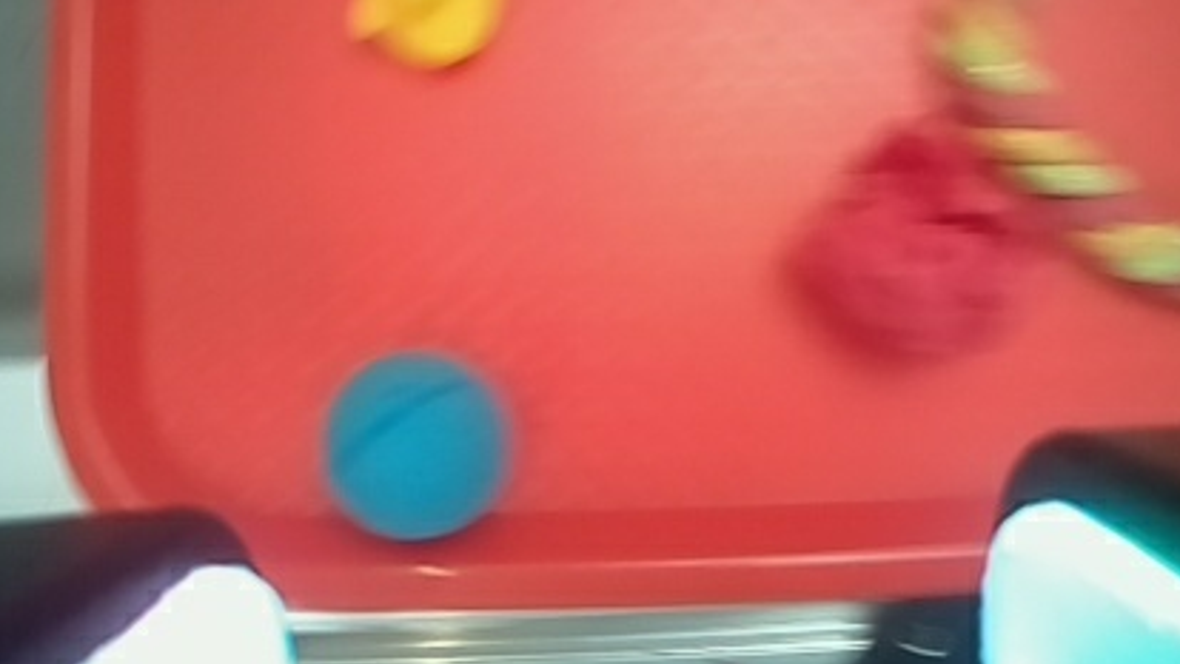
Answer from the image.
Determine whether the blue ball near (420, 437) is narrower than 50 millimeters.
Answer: Yes.
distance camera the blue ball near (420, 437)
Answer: 7.6 inches or so.
